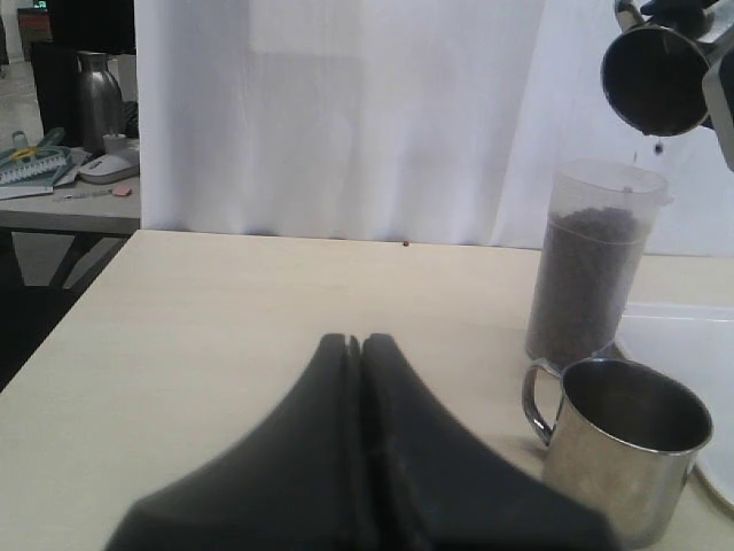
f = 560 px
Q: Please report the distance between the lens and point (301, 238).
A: 26.9 in
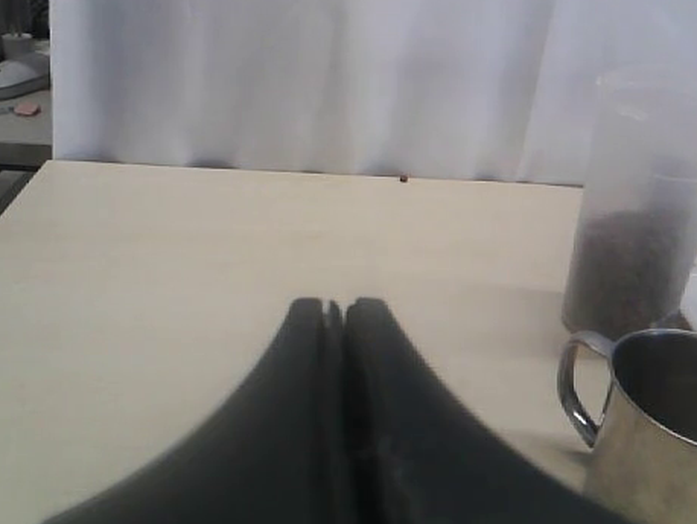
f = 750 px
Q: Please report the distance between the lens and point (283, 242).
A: 23.0 in
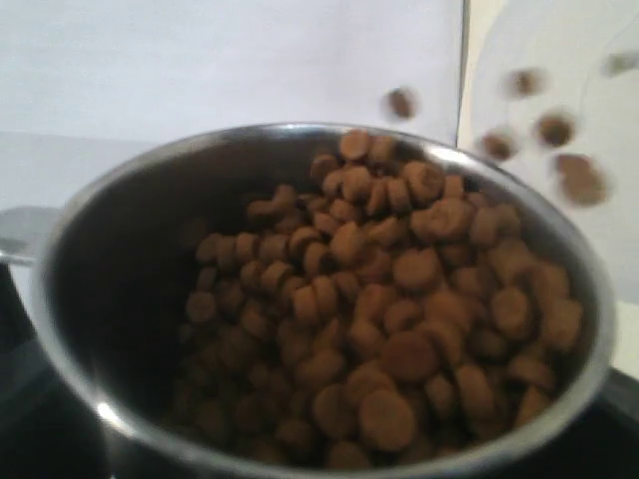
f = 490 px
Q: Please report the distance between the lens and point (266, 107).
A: 12.1 in
